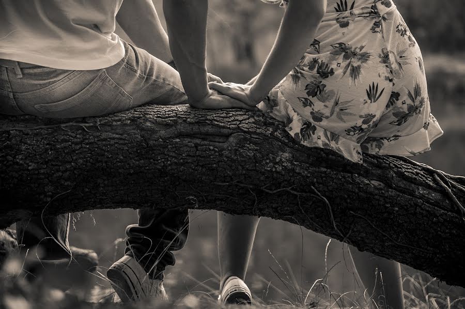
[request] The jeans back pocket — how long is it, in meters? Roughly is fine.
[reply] 0.2 m
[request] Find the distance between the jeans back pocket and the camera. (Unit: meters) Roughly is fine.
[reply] 1.5 m
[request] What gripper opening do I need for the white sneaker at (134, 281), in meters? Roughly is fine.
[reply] 0.1 m
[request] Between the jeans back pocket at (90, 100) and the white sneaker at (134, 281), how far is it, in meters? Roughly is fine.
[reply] 0.4 m
